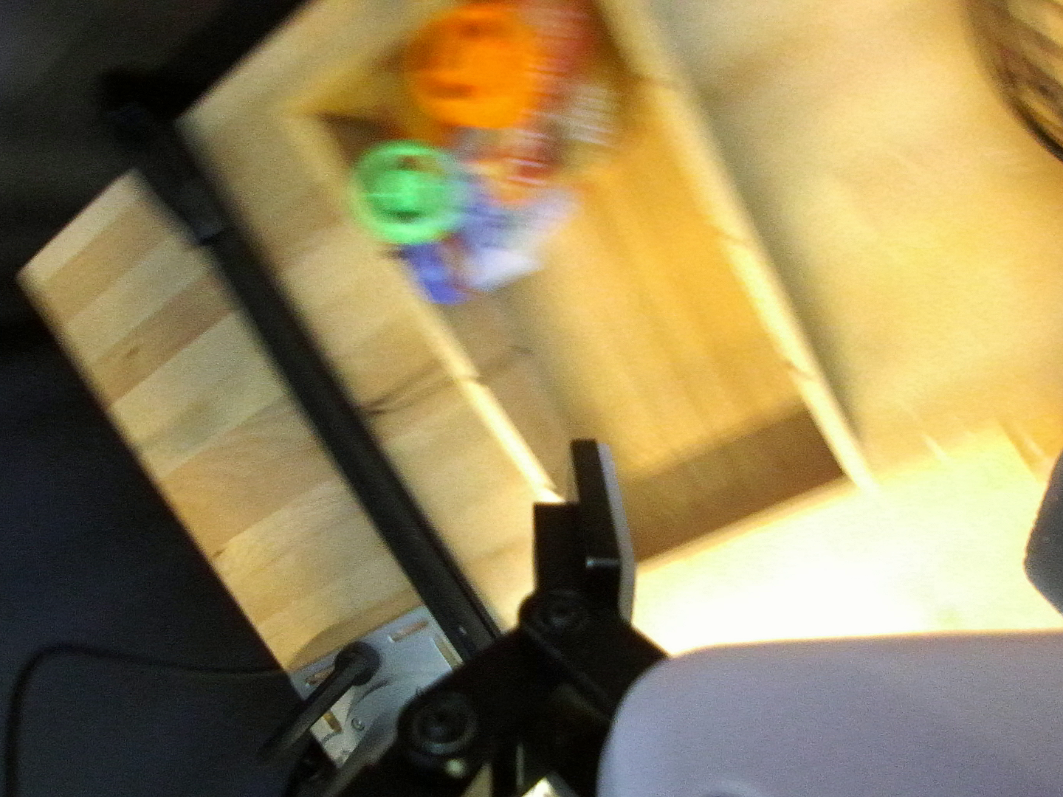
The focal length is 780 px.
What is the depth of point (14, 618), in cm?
69.2
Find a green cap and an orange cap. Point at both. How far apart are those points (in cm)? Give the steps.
Green cap: at (407, 192), depth ≈ 23.8 cm
Orange cap: at (475, 68), depth ≈ 21.3 cm
Offset across the image ≈ 3.4 cm
Depth offset = 23.8 - 21.3 = 2.5 cm
Total distance = sqrt(offset across the image^2 + depth offset^2) = sqrt(3.4^2 + 2.5^2) = 4.2 cm
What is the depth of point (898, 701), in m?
0.074
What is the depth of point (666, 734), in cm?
7.3
